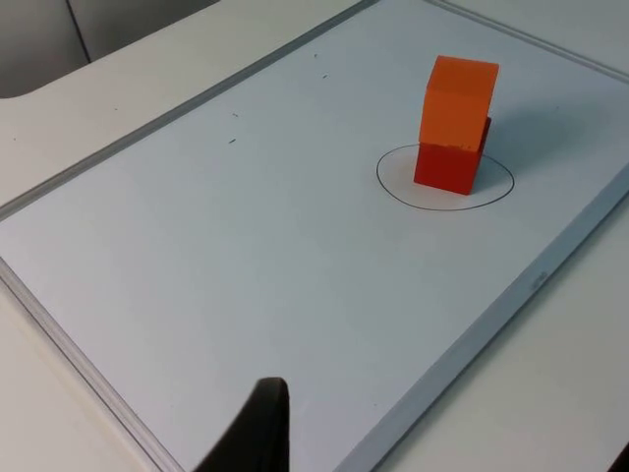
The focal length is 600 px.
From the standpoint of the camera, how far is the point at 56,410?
0.418 m

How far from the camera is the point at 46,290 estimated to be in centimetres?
48.3

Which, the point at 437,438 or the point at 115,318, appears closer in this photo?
the point at 437,438

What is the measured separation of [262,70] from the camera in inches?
26.53

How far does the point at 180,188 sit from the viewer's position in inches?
21.78

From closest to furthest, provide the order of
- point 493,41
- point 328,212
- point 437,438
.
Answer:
1. point 437,438
2. point 328,212
3. point 493,41

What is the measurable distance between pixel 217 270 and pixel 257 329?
6.8cm

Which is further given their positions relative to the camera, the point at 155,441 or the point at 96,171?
the point at 96,171

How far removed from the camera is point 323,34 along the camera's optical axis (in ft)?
2.356

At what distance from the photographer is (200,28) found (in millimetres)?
754

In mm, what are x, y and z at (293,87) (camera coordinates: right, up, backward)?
(-26, 172, -649)

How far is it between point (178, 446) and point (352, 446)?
113mm

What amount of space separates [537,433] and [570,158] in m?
0.274

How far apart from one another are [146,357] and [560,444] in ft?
0.939

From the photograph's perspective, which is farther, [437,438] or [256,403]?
[437,438]

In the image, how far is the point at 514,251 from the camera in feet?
1.595

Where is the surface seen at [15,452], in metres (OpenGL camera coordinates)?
(-0.199, -0.135, -0.400)

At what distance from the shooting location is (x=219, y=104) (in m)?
0.635

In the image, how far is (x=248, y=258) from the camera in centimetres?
49.3

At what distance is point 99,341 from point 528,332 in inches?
12.37

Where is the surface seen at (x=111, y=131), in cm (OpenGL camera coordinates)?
(-21.3, 11.9, -62.5)

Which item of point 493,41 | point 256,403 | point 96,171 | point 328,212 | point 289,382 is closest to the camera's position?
point 256,403

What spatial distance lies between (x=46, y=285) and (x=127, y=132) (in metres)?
0.202
